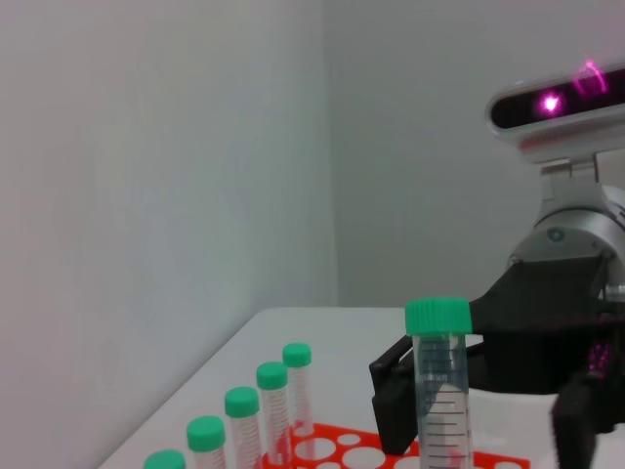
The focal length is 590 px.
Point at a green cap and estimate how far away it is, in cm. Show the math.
Pixel: (241, 400)
Edges: (225, 402), (258, 402)
Apparent span = 258 - 225 = 33 px
Actual span ≈ 1.9 cm
Depth = focal length · actual span / apparent span = 590 · 1.9 / 33 = 34.0 cm
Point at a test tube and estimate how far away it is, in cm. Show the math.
Pixel: (205, 430)
Edges: (187, 442), (225, 442)
Apparent span = 225 - 187 = 38 px
Actual span ≈ 1.9 cm
Depth = focal length · actual span / apparent span = 590 · 1.9 / 38 = 29.5 cm
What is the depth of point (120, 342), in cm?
51.8
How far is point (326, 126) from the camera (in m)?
1.029
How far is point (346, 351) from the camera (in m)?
0.630
